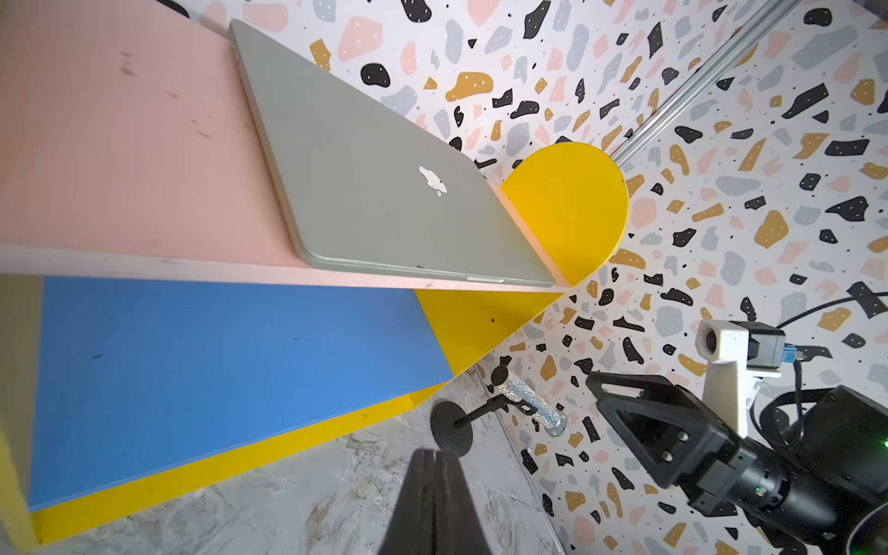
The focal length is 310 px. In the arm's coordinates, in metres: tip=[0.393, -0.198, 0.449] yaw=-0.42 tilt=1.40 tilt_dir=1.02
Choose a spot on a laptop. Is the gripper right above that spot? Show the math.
Laptop: pixel (390, 205)
Where the gripper would land: below the picture
Error right in the picture ≈ -0.029 m
Error up in the picture ≈ 0.159 m
Picture right, in the arm's axes = (cos(yaw), sin(yaw)) = (cos(-0.42), sin(-0.42)) = (0.913, -0.408)
Picture up, in the arm's axes = (-sin(yaw), cos(yaw)) = (0.408, 0.913)
Move = error right × picture right + error up × picture up = -0.029 × (0.913, -0.408) + 0.159 × (0.408, 0.913) = (0.038, 0.157) m
Target = tip + move = (0.393, -0.198) + (0.038, 0.157) = (0.431, -0.041) m
Distance to move = √(0.038² + 0.157²) = 0.162 m
Lined up (within 0.02 m)? 0.162 ≥ 0.02, so no
